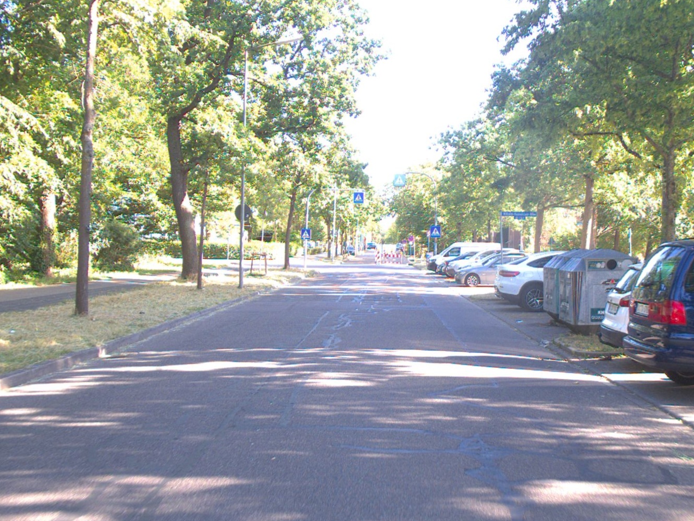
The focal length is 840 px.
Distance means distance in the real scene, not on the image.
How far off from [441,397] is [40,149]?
21114 mm

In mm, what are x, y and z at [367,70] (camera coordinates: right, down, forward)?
(896, -7843, 36370)

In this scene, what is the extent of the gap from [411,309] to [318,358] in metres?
10.5

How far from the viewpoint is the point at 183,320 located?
1917 centimetres

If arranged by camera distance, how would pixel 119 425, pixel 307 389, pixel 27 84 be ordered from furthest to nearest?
pixel 27 84
pixel 307 389
pixel 119 425

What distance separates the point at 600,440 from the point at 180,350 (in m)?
8.51

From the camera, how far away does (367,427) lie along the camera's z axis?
7.33 metres

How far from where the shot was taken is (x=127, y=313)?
1858cm

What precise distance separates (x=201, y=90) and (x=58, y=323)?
18.6 meters

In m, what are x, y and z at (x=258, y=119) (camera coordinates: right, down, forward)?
(-3.65, -5.55, 35.07)

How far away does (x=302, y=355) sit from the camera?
41.1ft

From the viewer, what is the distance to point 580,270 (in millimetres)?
15578

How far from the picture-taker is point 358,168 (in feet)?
171

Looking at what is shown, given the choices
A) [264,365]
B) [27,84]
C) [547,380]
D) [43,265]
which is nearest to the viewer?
[547,380]

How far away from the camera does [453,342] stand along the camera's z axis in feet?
47.0

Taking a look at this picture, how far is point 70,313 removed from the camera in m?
17.9

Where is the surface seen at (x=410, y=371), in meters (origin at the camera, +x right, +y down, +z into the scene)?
(0.83, 1.37, 10.97)

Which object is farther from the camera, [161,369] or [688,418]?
[161,369]

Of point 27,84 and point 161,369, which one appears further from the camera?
point 27,84

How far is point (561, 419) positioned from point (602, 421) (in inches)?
15.3

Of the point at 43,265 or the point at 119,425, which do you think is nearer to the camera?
the point at 119,425

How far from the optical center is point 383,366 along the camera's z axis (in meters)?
11.2

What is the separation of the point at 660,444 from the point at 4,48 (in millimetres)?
23873
